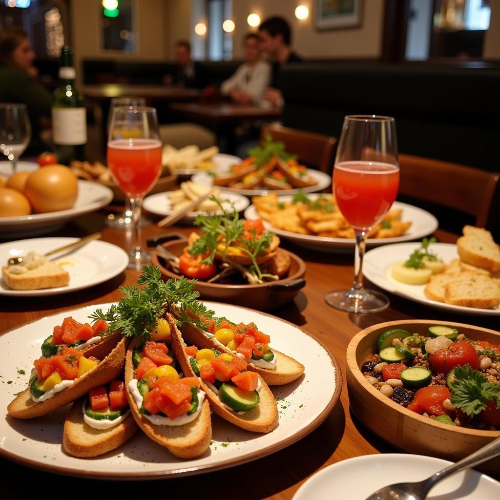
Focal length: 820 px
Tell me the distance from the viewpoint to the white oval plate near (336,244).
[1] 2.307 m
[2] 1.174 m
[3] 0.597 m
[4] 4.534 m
2
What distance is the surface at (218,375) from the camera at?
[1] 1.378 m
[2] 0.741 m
2
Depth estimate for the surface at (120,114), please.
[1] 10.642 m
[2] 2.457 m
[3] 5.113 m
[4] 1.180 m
4
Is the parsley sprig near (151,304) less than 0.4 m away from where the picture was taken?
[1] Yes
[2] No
2
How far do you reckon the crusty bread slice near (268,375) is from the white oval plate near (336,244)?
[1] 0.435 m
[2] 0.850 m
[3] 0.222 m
1
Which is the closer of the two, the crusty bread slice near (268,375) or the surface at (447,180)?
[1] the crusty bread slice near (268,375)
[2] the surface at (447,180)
1
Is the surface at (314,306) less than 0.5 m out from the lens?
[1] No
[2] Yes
1
